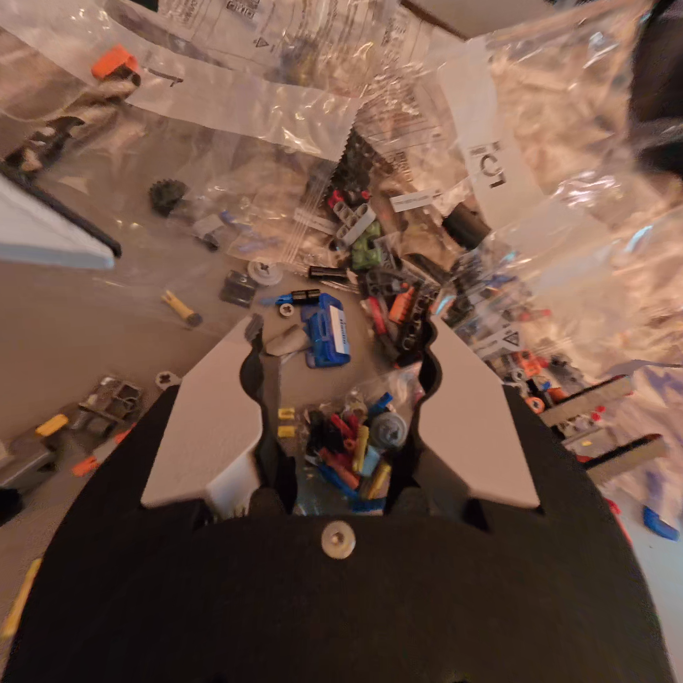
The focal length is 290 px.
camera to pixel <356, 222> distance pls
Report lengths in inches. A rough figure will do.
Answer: 6 inches
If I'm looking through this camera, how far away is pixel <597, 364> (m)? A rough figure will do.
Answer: 0.17 meters
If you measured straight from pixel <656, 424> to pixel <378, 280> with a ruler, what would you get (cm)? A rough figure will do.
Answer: 19 centimeters
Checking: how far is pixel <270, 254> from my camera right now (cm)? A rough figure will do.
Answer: 16 centimeters
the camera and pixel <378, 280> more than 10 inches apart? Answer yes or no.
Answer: no
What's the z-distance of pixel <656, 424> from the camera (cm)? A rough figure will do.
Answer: 18 centimeters
